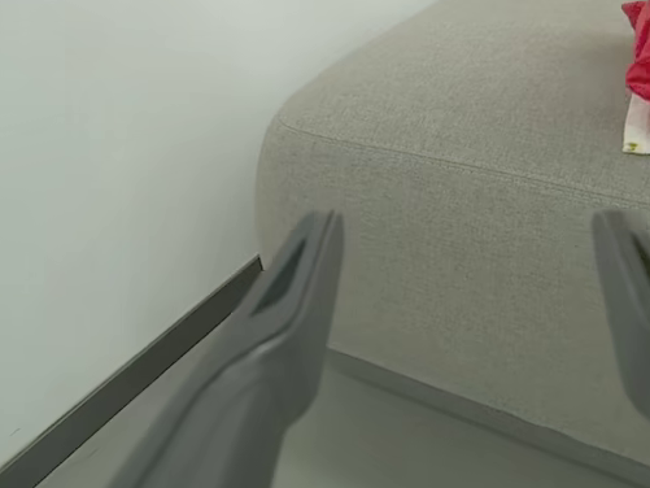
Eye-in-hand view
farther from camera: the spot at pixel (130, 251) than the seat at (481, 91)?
yes
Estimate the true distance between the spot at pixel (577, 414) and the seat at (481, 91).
approx. 28.6 cm
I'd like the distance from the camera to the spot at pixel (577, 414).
approx. 50.7 cm
